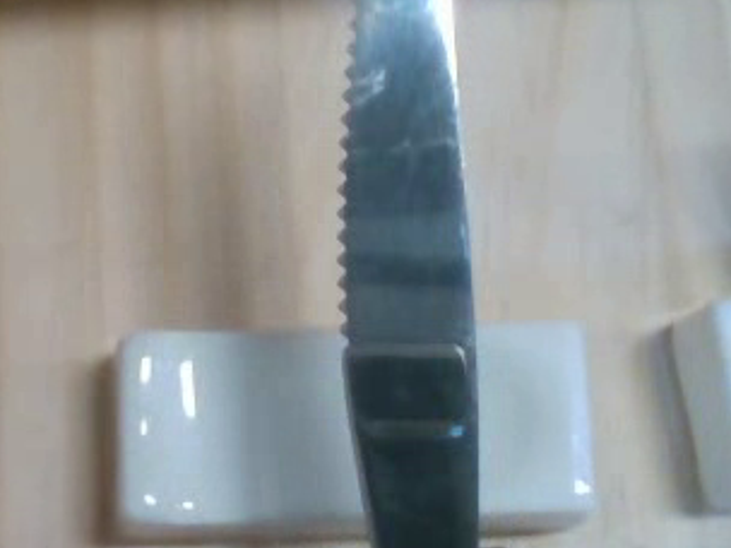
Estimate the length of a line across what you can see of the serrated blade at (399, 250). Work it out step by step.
Actual size: about 1.4 cm
Edges: (346, 253), (468, 247)
Apparent size = sqrt((468 - 346)^2 + (253 - 247)^2) = 122 px
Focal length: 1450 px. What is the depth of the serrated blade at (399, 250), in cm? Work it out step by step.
Distance from the camera = focal length * actual size / apparent size = 1450 * 1.4 / 122 = 16.6 cm
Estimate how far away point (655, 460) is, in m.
0.238
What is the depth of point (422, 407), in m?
0.165
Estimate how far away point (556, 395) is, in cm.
22.5
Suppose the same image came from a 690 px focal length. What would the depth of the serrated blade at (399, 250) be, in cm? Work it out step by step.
Distance from the camera = focal length * actual size / apparent size = 690 * 1.4 / 122 = 7.9 cm
